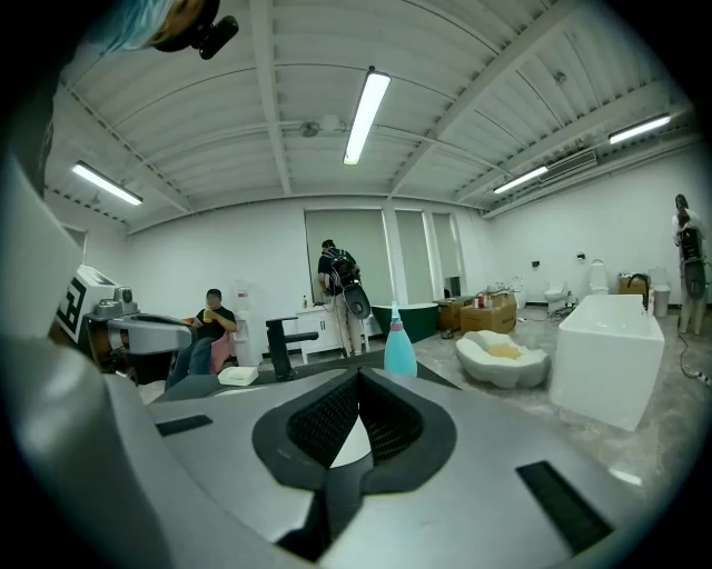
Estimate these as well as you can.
Of the surface at (258, 291) and the surface at (464, 150), the one nearer the lens is the surface at (464, 150).
Of the surface at (507, 247) and the surface at (308, 201), the one nearer the lens is the surface at (308, 201).
Of the surface at (447, 257) and the surface at (210, 273), the one nearer the lens is the surface at (210, 273).
The distance between the camera and the surface at (228, 257) comes out to 246 cm.
In the real scene, the surface at (464, 150) and the surface at (228, 257) are separated by 410 cm, point to point.
